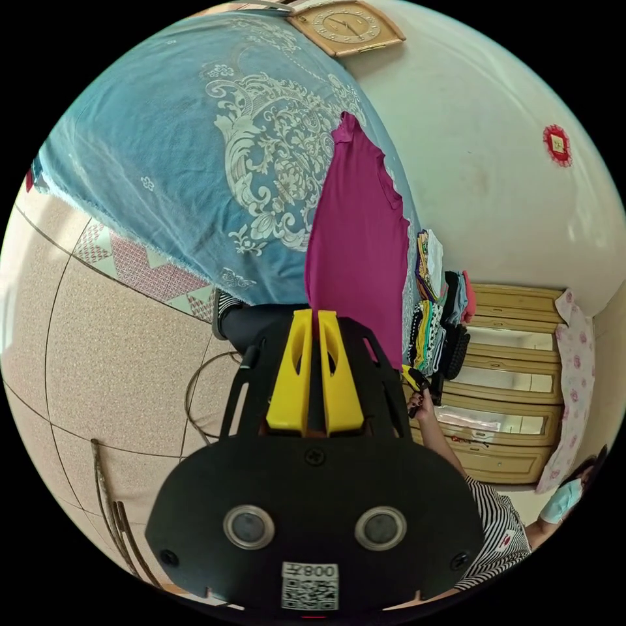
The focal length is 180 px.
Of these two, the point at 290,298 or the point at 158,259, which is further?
the point at 158,259

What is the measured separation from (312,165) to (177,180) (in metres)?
0.349

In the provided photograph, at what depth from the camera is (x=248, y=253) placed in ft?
1.261

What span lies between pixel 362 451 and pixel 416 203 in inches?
84.70

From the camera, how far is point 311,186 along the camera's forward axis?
0.402m

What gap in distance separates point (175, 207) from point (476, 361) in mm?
3066

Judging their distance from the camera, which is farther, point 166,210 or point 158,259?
point 158,259

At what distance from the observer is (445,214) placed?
57.02 inches

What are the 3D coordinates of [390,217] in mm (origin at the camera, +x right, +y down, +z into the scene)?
(405, -544, 849)

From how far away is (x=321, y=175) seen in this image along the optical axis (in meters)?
0.427

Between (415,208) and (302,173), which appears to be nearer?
(302,173)

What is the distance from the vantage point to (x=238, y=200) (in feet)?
0.902

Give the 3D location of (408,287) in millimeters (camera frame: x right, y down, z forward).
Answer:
(706, -236, 1265)

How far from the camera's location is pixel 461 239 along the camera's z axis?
5.396 feet

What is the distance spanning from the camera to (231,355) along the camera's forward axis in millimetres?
1118

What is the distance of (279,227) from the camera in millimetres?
348

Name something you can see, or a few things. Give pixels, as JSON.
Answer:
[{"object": "blue patterned bed", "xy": [162, 150]}, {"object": "tiled floor", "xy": [99, 340]}, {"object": "cable", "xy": [188, 398]}, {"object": "magenta short sleeve", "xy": [355, 247]}, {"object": "wooden cabinet", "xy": [508, 385]}, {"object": "red ornament", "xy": [558, 145]}]

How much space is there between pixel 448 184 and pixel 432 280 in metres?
0.955
